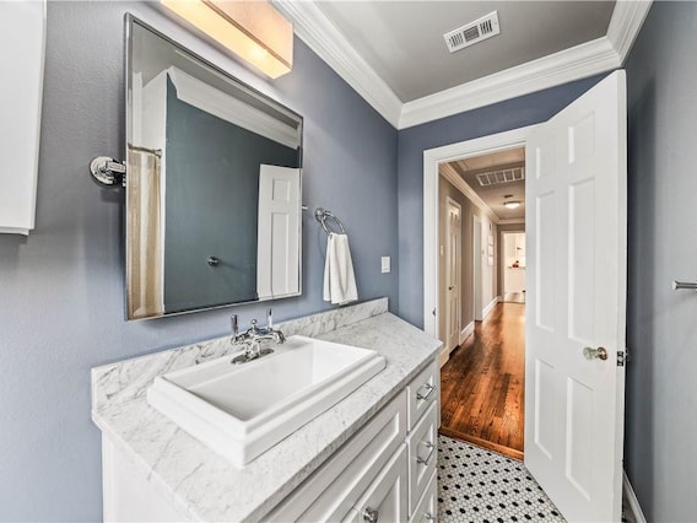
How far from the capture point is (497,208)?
6425 mm

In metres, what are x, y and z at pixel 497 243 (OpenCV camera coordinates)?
(4.31, -0.51, 8.50)

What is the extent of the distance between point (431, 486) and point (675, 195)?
1453 millimetres

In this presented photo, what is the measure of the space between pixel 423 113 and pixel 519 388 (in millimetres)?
2576

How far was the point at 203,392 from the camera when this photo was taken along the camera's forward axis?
84 centimetres

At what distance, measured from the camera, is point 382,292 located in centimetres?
206

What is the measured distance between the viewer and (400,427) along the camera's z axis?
97 cm

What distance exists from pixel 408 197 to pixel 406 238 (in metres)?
0.32

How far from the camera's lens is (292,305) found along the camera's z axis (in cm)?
139

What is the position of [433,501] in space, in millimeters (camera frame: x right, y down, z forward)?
(373, 1045, 1285)

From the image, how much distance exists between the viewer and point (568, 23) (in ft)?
4.76

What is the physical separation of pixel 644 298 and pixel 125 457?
1901mm

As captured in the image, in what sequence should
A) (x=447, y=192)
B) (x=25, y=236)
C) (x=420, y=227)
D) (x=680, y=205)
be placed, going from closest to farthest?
(x=25, y=236) → (x=680, y=205) → (x=420, y=227) → (x=447, y=192)

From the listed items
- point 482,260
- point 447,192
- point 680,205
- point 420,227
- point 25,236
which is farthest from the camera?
point 482,260

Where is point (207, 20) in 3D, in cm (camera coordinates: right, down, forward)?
(-47, -80, 99)

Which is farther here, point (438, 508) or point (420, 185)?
point (420, 185)

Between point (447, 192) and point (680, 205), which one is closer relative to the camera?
point (680, 205)

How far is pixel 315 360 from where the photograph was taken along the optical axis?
1.17 meters

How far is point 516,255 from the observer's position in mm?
9575

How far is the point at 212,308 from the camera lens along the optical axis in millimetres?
1054

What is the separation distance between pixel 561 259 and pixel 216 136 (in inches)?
64.0

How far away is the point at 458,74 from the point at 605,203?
1.19 meters
